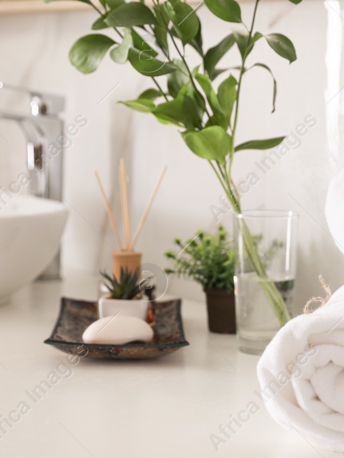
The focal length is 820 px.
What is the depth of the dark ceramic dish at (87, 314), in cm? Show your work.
Opposite edges: (44, 341), (188, 342)
Physical span ≈ 17.9 cm
Span in the image = √((188 - 44)² + (342 - 341)²) = 144 px
Distance from the camera = focal length × physical span / span in the image = 820 × 17.9 / 144 = 101.9 cm
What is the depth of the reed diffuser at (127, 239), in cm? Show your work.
Opposite edges: (166, 168), (139, 275)
Physical span ≈ 16.8 cm
Span in the image = √((166 - 139)² + (275 - 168)²) = 110 px
Distance from the camera = focal length × physical span / span in the image = 820 × 16.8 / 110 = 125.2 cm
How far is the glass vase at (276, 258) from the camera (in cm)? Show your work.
Opposite edges: (261, 210), (261, 354)
Physical span ≈ 17.8 cm
Span in the image = 354 - 210 = 144 px
Distance from the camera = focal length × physical span / span in the image = 820 × 17.8 / 144 = 101.4 cm
